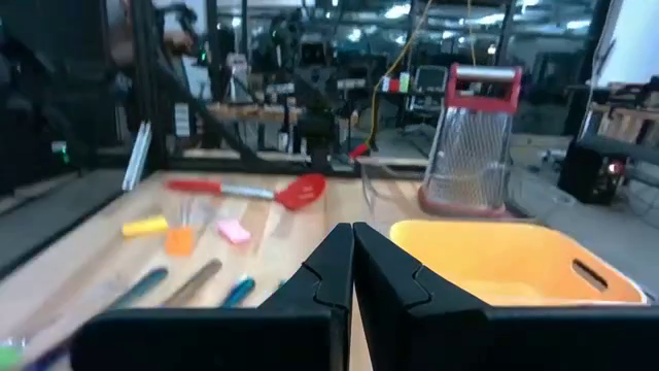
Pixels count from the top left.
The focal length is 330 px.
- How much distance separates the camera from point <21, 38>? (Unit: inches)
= 26.6
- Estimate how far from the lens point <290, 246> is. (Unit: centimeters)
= 47.6
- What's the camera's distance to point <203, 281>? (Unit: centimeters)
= 39.2
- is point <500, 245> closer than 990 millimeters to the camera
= Yes
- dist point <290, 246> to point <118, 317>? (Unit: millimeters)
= 447
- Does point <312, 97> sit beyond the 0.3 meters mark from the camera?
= Yes
